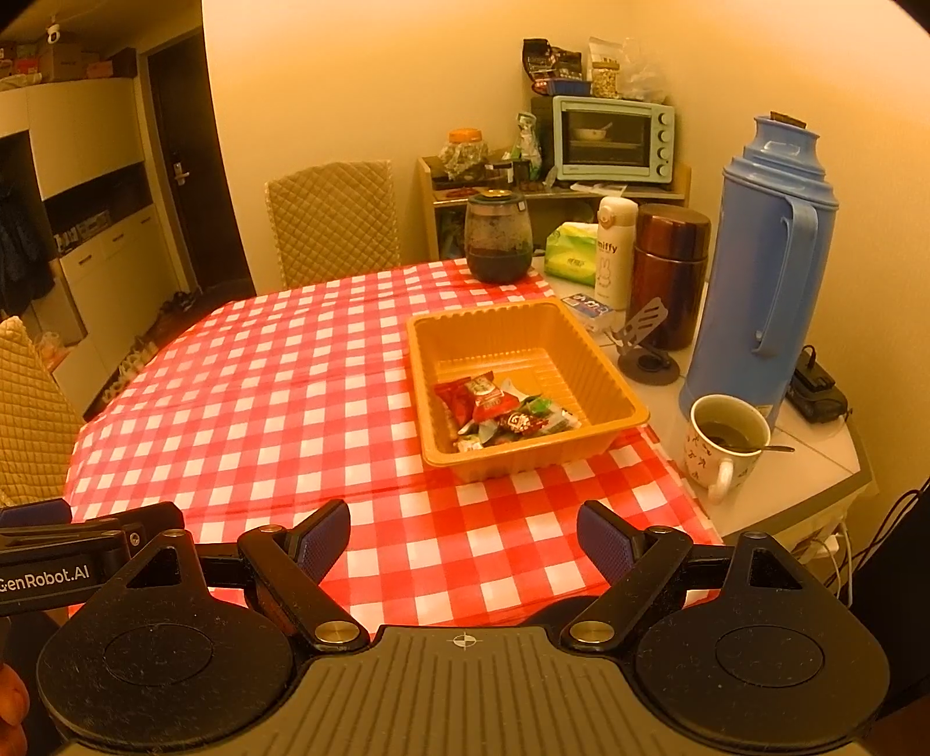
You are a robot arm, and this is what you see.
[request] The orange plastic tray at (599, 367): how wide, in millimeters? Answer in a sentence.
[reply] The physical width of the orange plastic tray at (599, 367) comes out to 216 mm.
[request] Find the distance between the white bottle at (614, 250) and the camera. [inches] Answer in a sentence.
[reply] The estimated depth of the white bottle at (614, 250) from the camera is 25 in.
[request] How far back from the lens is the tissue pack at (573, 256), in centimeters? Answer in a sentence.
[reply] From the lens, the tissue pack at (573, 256) is about 77 cm away.
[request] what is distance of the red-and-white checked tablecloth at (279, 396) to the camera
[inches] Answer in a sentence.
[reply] The red-and-white checked tablecloth at (279, 396) sits 22 in from the camera.
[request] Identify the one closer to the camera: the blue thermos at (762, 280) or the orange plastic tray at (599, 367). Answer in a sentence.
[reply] Looking at the blue thermos at (762, 280) and the orange plastic tray at (599, 367), what sits nearer the lens is the blue thermos.
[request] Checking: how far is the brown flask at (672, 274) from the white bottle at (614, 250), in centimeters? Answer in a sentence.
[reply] The vector from the brown flask at (672, 274) to the white bottle at (614, 250) has a length of 13 cm.
